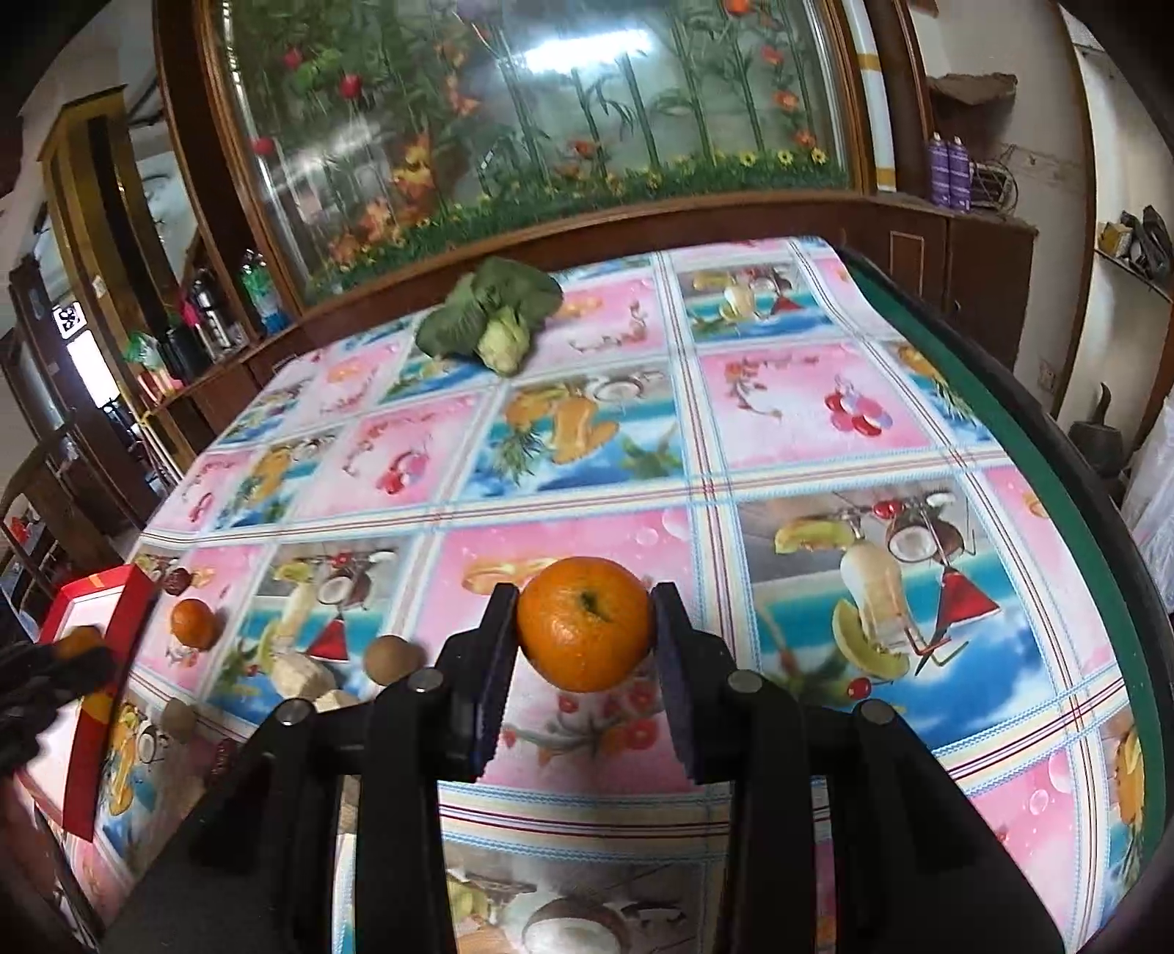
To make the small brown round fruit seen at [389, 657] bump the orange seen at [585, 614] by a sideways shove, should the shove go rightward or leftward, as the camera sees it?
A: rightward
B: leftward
A
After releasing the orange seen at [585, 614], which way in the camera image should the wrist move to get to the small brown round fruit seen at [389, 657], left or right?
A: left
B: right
A
